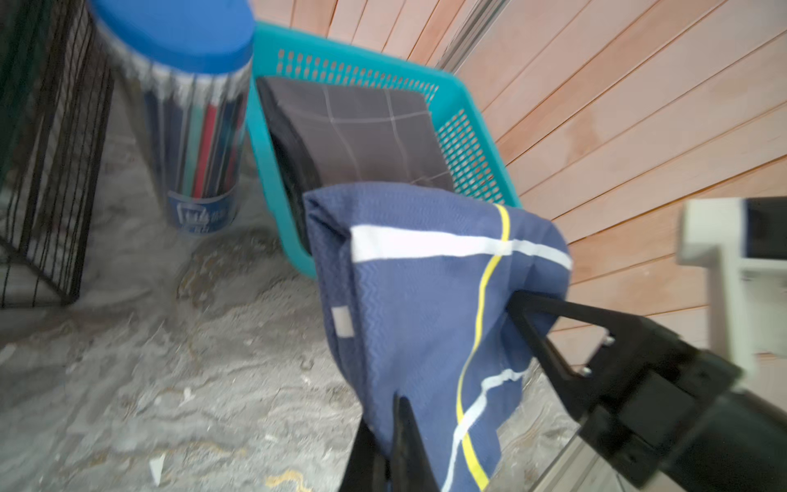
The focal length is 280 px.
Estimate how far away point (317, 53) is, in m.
0.322
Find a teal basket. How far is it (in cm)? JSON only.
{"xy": [291, 53], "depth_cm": 30.8}
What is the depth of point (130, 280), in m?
0.245
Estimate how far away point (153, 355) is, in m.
0.236
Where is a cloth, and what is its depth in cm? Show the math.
Pixel: (424, 258)
Edges: (364, 420), (455, 194)
Size in pixels = √((455 − 364)² + (420 − 194)²) = 244 px
Actual size ≈ 8.6 cm
Distance from the camera = focal length × actual size ÷ size in pixels = 280 × 8.6 ÷ 244 = 9.9 cm
